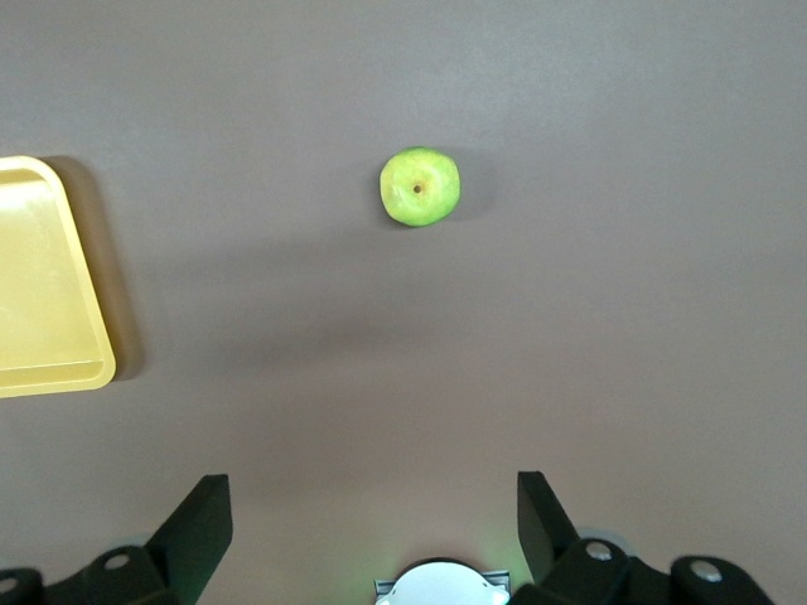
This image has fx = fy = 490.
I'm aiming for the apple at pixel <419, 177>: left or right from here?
right
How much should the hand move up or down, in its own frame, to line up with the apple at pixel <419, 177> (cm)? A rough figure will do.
up 14
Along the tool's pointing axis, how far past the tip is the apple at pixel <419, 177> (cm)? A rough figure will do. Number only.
29
